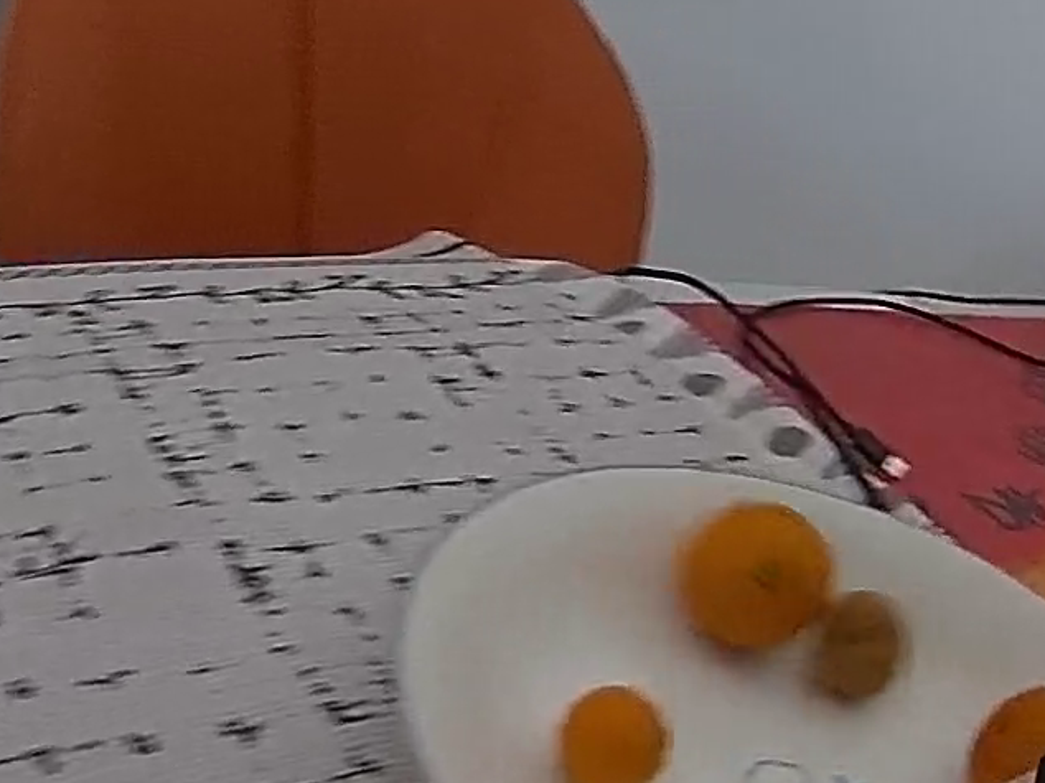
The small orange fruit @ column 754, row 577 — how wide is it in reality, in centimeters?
4.0
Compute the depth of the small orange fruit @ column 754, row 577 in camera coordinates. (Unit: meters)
0.300
